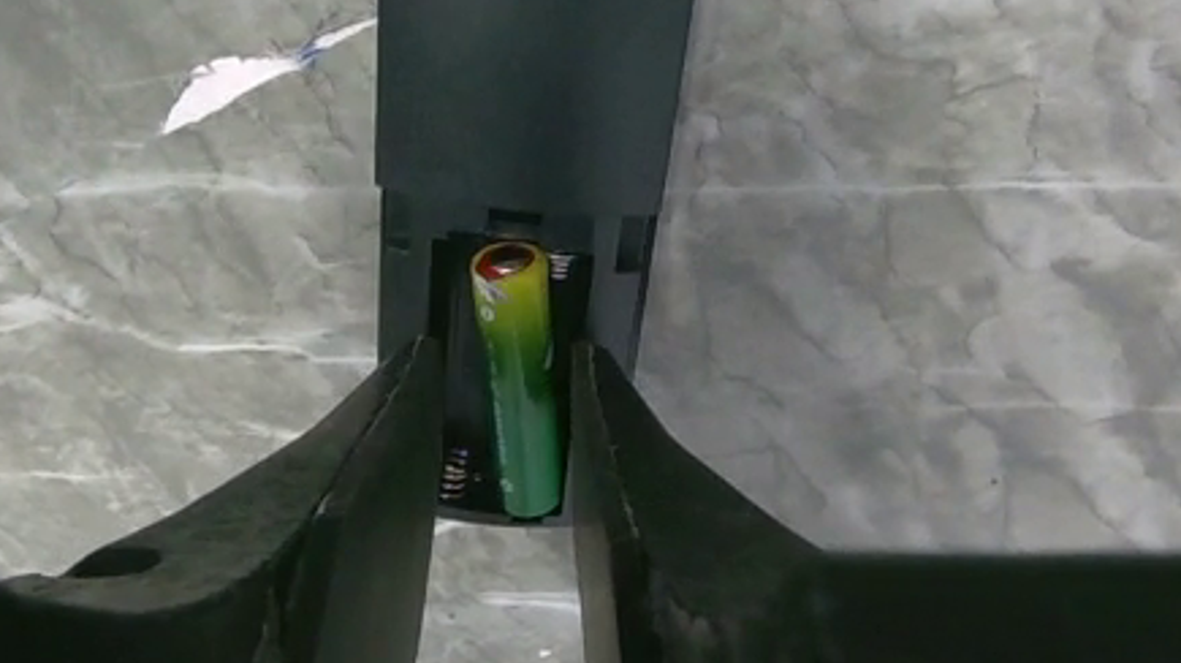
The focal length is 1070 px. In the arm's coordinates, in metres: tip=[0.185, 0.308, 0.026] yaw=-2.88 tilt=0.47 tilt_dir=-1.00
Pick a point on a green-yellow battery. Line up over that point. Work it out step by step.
Green-yellow battery: pixel (509, 270)
Spot straight below the gripper: (499, 371)
Error right in the image ≈ 0.002 m
Error up in the image ≈ 0.017 m
Image right, in the arm's axes = (cos(yaw), sin(yaw)) = (cos(-2.88), sin(-2.88)) = (-0.966, -0.259)
Image up, in the arm's axes = (-sin(yaw), cos(yaw)) = (0.259, -0.966)
Move = error right × image right + error up × image up = 0.002 × (-0.966, -0.259) + 0.017 × (0.259, -0.966) = (0.002, -0.017) m
Goal = tip + move = (0.185, 0.308) + (0.002, -0.017) = (0.187, 0.291) m
Distance to move = √(0.002² + (-0.017)²) = 0.017 m
Lined up before moving (within 0.02 m)? 0.017 < 0.02, so yes
